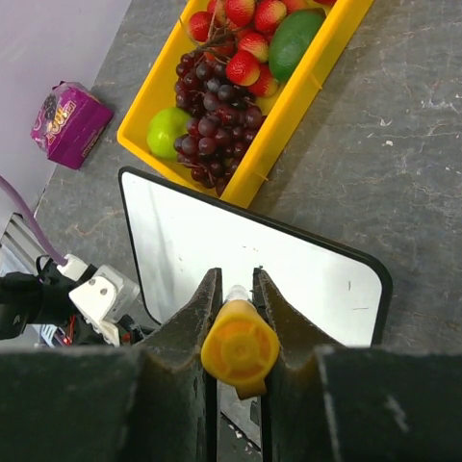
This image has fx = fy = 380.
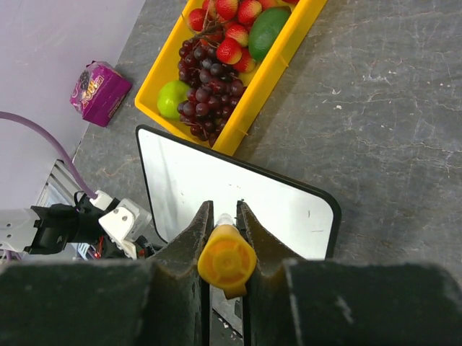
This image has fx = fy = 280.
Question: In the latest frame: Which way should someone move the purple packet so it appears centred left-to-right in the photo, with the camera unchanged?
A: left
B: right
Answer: B

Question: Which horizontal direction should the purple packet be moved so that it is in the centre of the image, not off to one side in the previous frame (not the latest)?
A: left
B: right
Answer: B

